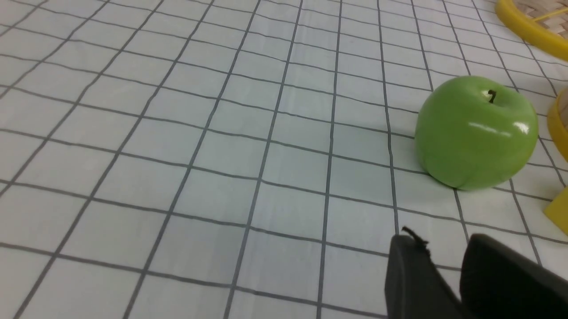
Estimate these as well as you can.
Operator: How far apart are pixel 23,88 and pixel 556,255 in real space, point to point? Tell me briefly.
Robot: About 39.1 cm.
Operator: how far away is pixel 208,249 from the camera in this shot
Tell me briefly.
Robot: The camera is 22.6 cm from pixel 208,249.
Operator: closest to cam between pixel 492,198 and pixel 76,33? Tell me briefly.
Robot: That would be pixel 492,198.
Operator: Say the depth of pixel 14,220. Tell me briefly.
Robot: About 21.7 cm.
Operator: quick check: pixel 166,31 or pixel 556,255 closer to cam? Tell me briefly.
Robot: That would be pixel 556,255.
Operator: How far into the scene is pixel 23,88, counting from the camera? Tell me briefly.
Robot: I'd estimate 29.0 cm.
